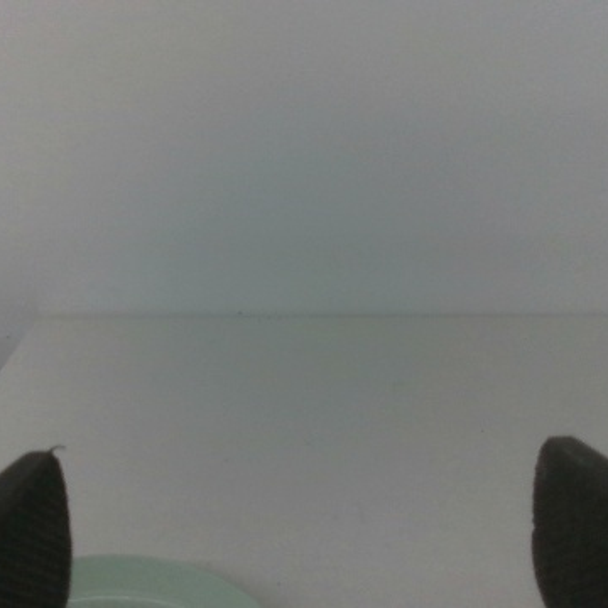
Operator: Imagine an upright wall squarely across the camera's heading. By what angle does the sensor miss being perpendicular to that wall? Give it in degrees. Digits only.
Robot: 66
